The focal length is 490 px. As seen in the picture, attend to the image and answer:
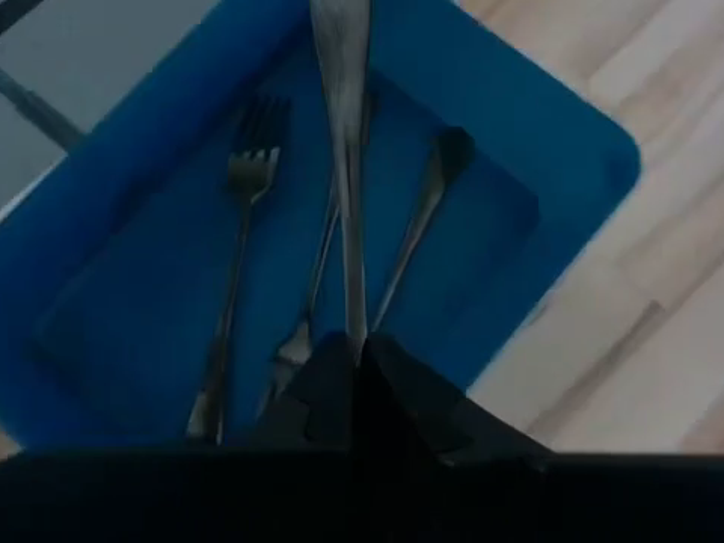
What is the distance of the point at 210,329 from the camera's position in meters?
0.248

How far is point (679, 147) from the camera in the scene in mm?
282

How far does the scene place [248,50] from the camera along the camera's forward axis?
0.792 ft

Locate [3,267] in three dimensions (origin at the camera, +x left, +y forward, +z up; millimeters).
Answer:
(161, 206, 2)

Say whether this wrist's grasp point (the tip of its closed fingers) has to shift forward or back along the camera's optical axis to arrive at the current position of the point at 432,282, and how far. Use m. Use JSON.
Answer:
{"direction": "forward", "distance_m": 0.151}

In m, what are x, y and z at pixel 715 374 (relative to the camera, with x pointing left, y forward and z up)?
(-0.180, 0.261, -0.053)

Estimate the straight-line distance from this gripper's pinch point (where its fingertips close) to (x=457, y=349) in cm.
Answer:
13.3

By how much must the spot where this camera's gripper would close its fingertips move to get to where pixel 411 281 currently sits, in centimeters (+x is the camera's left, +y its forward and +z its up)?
(-2.4, 15.0, 1.5)

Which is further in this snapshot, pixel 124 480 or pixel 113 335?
pixel 113 335

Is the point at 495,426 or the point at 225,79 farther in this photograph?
the point at 225,79

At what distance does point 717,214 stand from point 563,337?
0.109 meters

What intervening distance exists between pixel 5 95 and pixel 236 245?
128.4 centimetres

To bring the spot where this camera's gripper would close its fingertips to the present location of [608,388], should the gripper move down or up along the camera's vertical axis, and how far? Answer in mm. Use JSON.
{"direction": "down", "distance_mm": 40}

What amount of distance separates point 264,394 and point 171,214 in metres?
0.108

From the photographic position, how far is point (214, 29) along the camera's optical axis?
0.212 m

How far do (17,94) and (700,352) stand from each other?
4.738ft

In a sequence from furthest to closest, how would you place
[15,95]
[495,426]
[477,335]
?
[15,95] > [477,335] > [495,426]

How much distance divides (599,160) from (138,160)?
0.213 metres

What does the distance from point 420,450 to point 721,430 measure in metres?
0.261

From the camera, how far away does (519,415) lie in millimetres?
252

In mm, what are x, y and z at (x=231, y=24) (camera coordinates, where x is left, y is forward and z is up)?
(59, 217, 112)

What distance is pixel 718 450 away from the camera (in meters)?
0.255

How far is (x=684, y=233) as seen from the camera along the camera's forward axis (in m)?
0.273

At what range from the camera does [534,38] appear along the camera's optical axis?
289 millimetres

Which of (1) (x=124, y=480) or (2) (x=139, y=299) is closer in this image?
(1) (x=124, y=480)

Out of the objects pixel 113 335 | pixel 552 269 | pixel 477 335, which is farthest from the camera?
pixel 113 335

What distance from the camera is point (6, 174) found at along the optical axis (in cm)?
111.5
